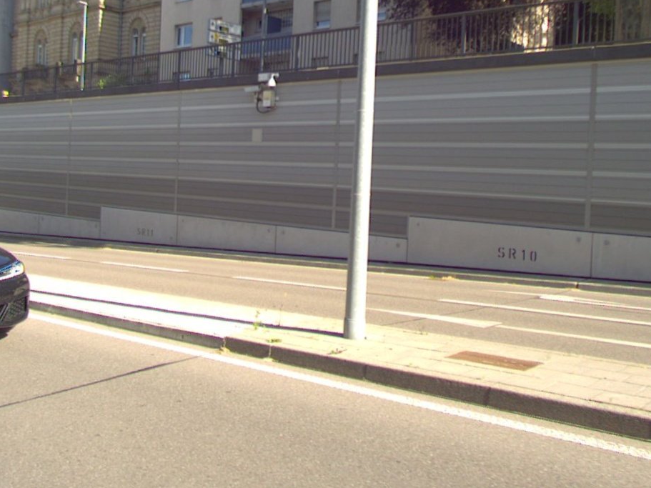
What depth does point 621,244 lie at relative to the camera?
1303 centimetres

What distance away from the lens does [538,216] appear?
46.0 ft

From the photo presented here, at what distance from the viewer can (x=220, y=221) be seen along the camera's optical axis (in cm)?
1967

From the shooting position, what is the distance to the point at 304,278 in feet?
46.5

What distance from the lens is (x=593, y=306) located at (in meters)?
10.7

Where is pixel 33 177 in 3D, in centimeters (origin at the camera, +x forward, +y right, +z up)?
(2615, -1097, 241)

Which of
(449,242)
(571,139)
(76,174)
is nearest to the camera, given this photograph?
(571,139)

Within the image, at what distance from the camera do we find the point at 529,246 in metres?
14.1

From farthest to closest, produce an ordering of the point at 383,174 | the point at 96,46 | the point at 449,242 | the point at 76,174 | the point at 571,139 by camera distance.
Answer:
the point at 96,46 → the point at 76,174 → the point at 383,174 → the point at 449,242 → the point at 571,139

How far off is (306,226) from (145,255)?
5.49m

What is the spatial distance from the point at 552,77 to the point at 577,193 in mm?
2226

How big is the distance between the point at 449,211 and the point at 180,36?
34.9 metres

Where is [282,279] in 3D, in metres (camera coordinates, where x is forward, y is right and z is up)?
(13.79, -0.84, -0.65)

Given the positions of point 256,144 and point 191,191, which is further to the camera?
point 191,191

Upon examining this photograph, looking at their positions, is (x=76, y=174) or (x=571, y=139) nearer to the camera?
(x=571, y=139)

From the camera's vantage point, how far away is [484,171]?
14.7 m

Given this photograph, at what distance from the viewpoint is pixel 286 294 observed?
11.1m

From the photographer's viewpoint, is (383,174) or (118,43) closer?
(383,174)

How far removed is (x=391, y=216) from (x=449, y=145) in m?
2.11

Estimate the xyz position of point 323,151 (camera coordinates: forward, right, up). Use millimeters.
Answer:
(17294, -65, 2187)

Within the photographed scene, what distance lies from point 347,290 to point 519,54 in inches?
232

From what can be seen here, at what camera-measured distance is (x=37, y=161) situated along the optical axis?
25873 millimetres

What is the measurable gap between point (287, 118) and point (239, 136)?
68.7 inches
